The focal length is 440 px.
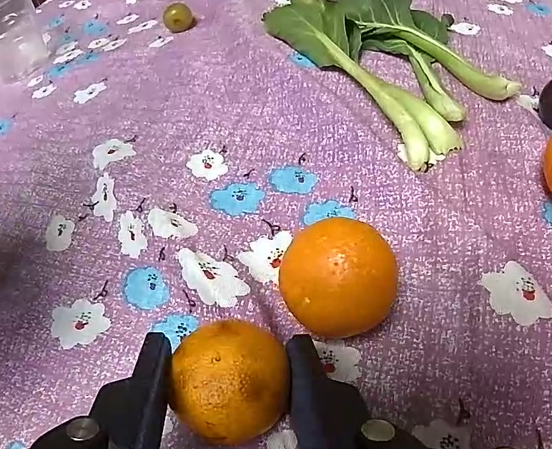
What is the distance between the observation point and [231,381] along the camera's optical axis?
0.332 feet

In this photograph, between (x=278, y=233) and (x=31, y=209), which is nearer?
(x=278, y=233)

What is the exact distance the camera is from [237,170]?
0.193 meters

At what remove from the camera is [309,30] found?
24.2cm

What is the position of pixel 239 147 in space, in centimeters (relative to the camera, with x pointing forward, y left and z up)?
(20.4, 1.7, 3.6)

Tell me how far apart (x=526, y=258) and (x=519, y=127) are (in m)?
0.078

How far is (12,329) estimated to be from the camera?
15.3 cm

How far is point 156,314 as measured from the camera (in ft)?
0.492

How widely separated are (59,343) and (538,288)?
0.171 m

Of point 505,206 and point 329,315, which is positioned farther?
point 505,206

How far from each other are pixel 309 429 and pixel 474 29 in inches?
11.00

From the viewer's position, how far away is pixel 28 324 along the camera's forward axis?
15.3 cm

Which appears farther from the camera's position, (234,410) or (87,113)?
(87,113)

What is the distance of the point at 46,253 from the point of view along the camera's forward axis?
179mm

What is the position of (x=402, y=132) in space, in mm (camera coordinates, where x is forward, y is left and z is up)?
(182, -55, 40)

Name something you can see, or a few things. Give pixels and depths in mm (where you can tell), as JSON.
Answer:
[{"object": "clear plastic cup", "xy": [6, 28]}, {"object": "bigger orange", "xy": [338, 276], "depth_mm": 117}, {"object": "small green fruit", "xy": [179, 15], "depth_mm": 303}]

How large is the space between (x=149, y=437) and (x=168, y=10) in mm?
314

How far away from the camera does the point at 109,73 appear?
28.6 centimetres
